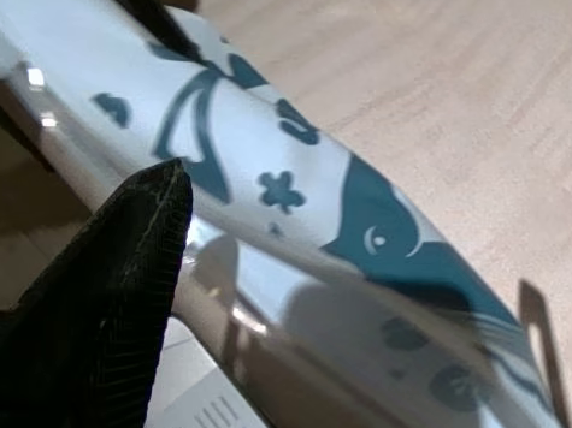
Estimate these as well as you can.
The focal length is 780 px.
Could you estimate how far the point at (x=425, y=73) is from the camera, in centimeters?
Approx. 28.0cm
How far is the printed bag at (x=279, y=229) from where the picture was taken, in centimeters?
Approx. 19.5cm
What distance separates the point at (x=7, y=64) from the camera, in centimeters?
Approx. 19.2cm
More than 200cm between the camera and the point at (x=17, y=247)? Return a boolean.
False
